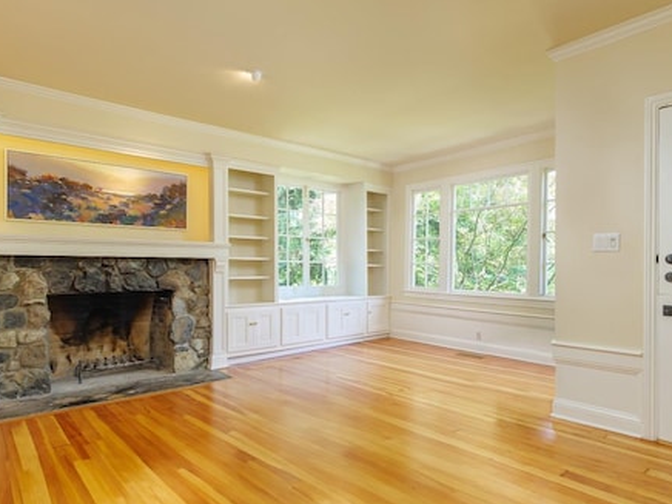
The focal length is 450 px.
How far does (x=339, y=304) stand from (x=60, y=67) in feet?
13.4

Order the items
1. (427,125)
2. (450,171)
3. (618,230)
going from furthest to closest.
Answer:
(450,171) > (427,125) > (618,230)

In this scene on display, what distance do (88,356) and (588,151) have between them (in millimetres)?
5229

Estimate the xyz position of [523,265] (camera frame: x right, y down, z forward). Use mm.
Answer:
(2349, 172, 5332)

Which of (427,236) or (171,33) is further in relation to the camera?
(427,236)

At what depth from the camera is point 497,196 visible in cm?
567

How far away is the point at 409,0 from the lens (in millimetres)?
2632

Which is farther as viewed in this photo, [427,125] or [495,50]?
[427,125]

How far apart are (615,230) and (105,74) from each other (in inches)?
165

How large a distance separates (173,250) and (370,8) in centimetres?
333

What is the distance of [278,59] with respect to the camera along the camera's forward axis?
3541 millimetres

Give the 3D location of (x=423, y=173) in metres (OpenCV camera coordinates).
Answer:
(1.34, -1.19, 6.63)

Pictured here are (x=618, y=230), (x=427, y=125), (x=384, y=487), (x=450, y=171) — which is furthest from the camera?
(x=450, y=171)

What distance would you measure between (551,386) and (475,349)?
1.75m

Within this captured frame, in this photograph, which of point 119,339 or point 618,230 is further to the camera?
point 119,339

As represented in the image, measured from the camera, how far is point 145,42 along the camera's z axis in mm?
3376

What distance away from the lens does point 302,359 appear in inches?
220

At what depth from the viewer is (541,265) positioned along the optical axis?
509 cm

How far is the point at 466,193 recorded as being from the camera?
610 cm

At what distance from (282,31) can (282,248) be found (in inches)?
142

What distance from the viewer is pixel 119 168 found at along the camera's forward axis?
16.4 feet

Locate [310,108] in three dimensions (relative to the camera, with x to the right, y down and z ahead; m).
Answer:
(-0.23, -1.46, 4.62)

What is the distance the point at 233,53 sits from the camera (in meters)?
3.47
